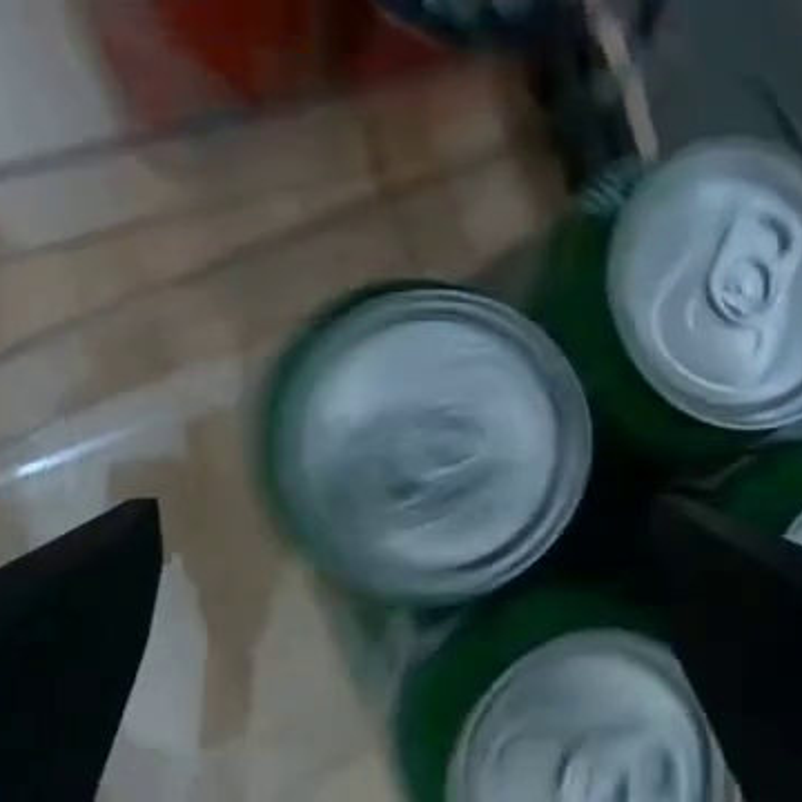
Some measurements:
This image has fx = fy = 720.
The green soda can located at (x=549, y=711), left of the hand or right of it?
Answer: right
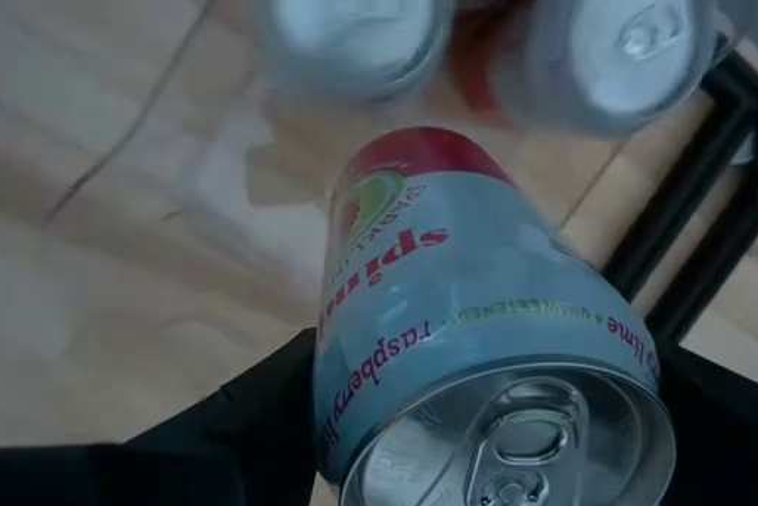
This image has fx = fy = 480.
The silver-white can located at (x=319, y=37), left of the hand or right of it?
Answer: left
